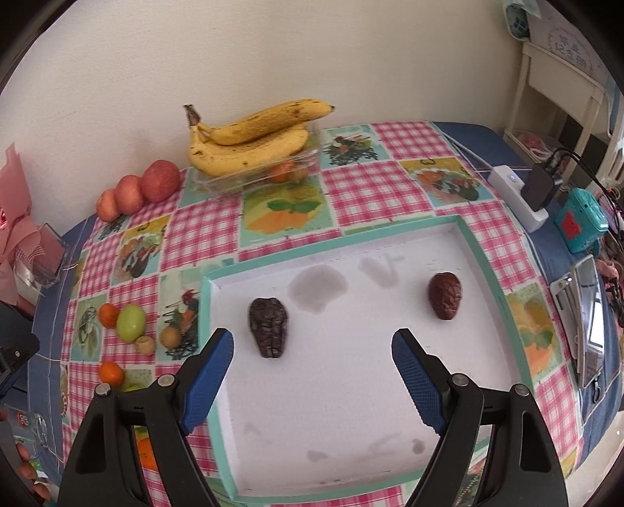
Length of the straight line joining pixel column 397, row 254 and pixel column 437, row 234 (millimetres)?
Approximately 59 millimetres.
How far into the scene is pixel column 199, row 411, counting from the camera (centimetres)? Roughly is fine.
Approximately 7 centimetres.
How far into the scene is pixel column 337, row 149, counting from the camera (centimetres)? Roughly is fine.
Approximately 36 centimetres.
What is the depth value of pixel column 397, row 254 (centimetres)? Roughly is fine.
Approximately 25 centimetres.
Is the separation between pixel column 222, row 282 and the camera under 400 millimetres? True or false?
True.
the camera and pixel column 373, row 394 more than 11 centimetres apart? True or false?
True.
